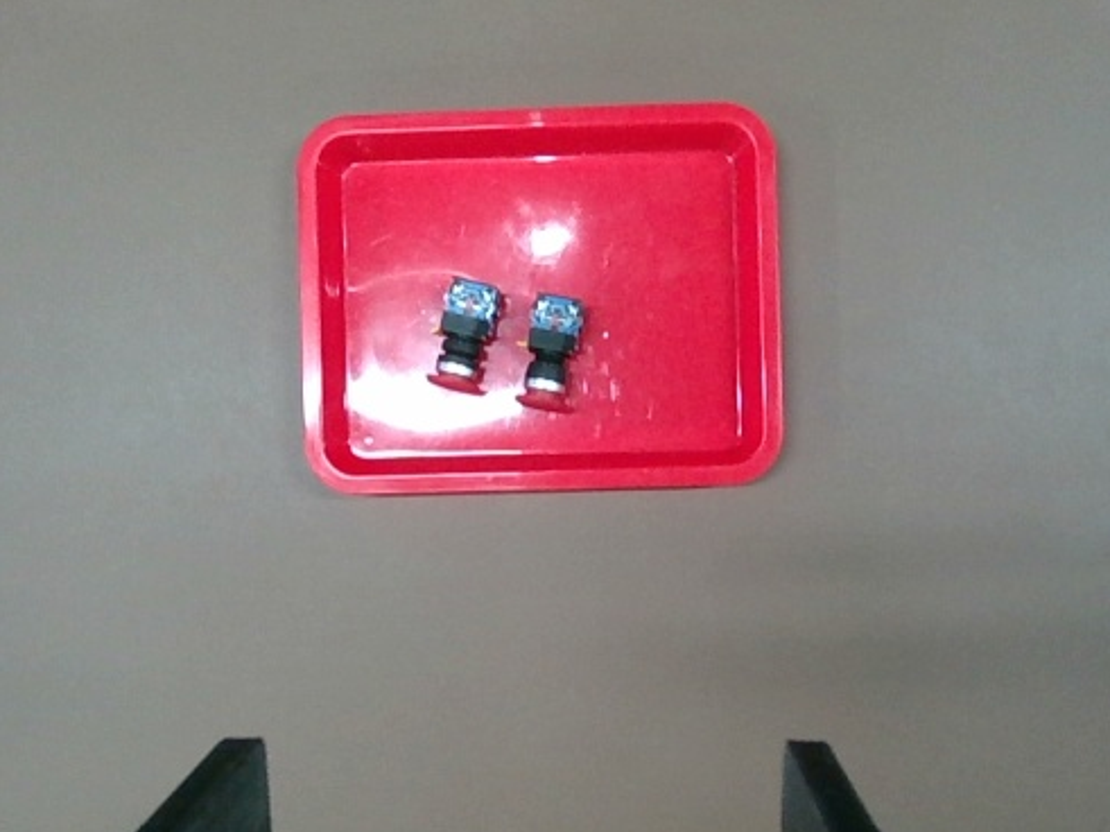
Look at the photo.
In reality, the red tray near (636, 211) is 33.2 centimeters wide.
